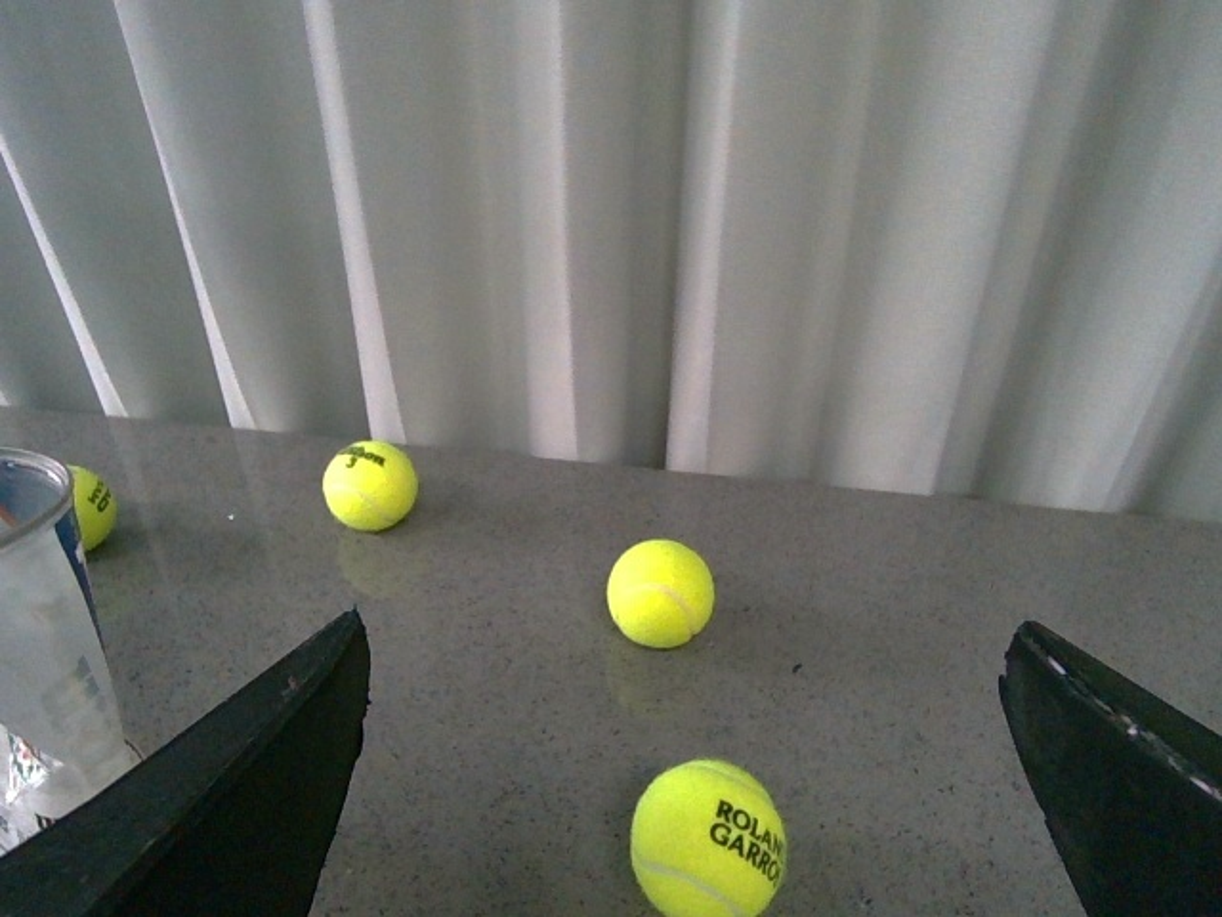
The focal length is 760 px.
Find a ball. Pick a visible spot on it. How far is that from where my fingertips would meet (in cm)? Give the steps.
Where the fingertips would meet: at (671, 638), depth ≈ 10.0 cm
Ball: at (711, 851), depth ≈ 29.8 cm
Ahead = object depth - fingertip depth = 29.8 - 10.0 = 19.8 cm
Right of the fingertips ≈ 3.1 cm
Down from the fingertips ≈ 12.9 cm
Distance = √(ahead² + right² + down²) = √(19.8² + 3.1² + 12.9²) = 23.8 cm
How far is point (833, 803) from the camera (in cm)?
38.8
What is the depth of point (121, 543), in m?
0.568
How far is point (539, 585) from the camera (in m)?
0.533
